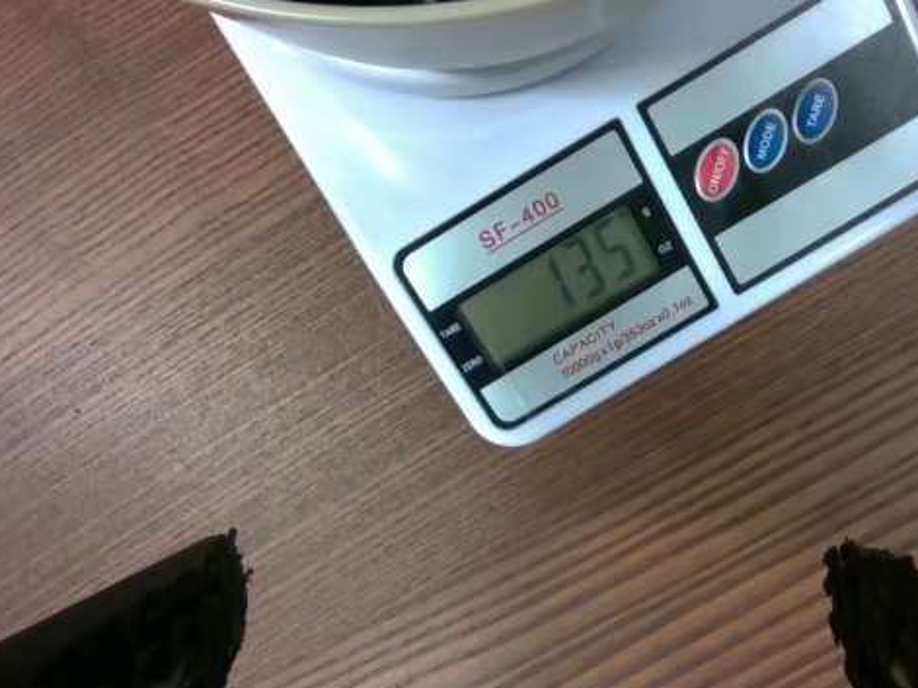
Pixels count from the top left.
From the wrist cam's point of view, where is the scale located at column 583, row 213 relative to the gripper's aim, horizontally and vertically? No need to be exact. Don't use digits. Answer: one centimetre right and three centimetres up
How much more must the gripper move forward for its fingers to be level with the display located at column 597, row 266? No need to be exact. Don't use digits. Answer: nine centimetres
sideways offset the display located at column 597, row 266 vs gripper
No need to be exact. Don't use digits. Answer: one centimetre right
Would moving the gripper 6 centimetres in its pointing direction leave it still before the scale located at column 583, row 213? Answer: yes
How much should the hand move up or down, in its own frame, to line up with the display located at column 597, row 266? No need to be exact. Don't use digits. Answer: two centimetres up
